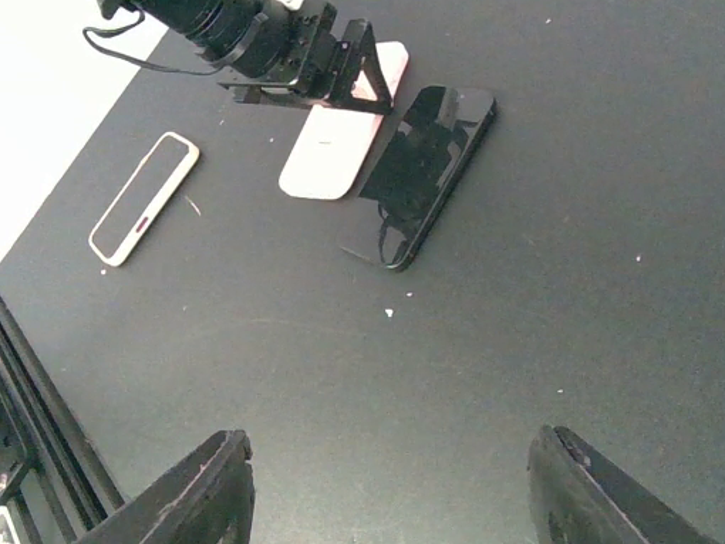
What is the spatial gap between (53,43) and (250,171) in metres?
0.450

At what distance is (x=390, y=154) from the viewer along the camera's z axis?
42.1 centimetres

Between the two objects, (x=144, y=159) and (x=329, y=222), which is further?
(x=144, y=159)

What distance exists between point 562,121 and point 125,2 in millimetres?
275

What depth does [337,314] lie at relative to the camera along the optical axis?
15.37 inches

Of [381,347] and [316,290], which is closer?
[381,347]

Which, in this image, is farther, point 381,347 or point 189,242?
point 189,242

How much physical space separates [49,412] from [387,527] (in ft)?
1.296

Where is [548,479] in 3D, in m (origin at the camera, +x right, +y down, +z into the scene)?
(0.029, 0.032, 0.086)

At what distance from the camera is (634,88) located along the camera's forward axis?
33.7cm

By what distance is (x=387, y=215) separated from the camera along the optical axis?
399 millimetres

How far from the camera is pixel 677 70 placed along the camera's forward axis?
1.071ft

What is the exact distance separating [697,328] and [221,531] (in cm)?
25.8

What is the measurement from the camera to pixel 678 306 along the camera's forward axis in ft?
0.893

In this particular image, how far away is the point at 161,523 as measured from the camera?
0.207 ft

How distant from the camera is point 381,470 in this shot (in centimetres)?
32.3

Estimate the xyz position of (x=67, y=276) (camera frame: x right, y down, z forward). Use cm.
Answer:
(-33.1, 0.5, 62.9)
